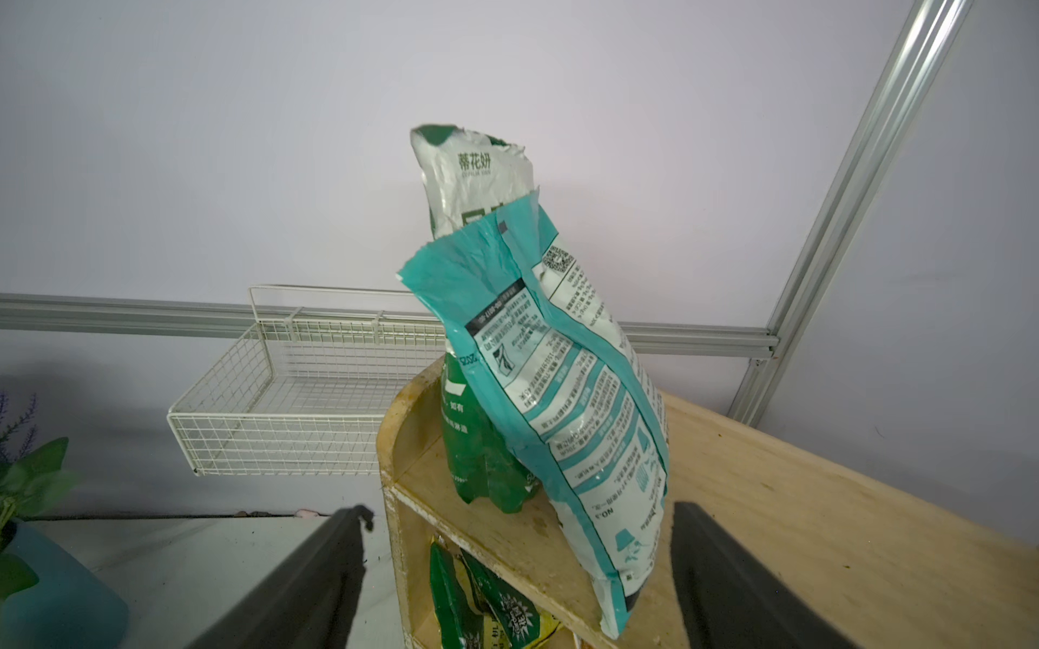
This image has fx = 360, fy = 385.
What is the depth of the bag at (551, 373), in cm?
16.9
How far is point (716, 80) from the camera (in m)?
0.380
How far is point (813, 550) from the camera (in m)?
0.224
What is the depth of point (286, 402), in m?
0.529
